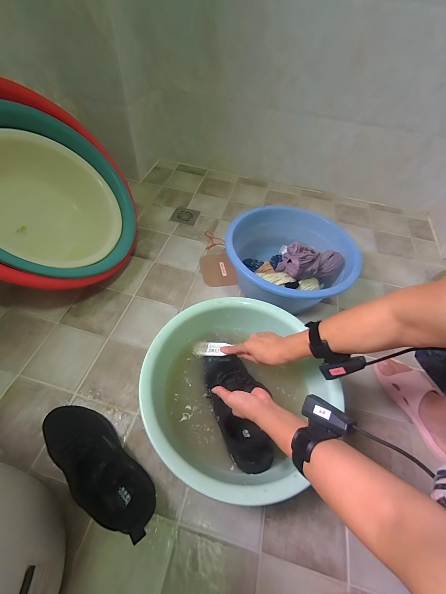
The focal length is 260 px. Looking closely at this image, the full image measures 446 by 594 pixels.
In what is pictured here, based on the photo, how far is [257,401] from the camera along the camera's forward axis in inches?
18.32

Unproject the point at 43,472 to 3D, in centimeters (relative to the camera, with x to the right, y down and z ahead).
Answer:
(-35.2, 34.4, 48.8)

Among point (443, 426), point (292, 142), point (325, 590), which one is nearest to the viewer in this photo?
point (325, 590)

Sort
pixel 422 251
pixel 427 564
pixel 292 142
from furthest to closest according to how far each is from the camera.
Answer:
1. pixel 292 142
2. pixel 422 251
3. pixel 427 564

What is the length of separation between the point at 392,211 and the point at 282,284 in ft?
2.78

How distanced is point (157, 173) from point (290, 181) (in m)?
0.63

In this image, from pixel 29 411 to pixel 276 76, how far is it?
1331mm

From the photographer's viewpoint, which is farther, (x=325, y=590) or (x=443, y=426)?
(x=443, y=426)

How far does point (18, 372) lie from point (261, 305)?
1.999ft

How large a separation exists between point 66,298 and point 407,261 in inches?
46.48

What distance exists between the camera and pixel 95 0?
0.74 metres

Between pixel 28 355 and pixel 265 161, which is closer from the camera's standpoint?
pixel 28 355

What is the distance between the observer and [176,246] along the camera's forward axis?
3.026 ft

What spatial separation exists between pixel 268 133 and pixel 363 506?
1287 millimetres

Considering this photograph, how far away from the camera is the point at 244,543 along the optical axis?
46.1 centimetres

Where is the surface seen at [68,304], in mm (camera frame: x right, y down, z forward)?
(-446, 23, 720)

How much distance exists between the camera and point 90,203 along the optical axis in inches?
32.80

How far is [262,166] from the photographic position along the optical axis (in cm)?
124.4

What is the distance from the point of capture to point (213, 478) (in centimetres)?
41.7

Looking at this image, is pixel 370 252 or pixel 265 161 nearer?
pixel 370 252

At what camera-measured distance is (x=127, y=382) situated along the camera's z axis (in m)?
0.61

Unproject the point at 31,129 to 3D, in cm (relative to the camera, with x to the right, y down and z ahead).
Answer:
(-52.1, -45.5, 68.0)

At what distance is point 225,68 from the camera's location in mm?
986
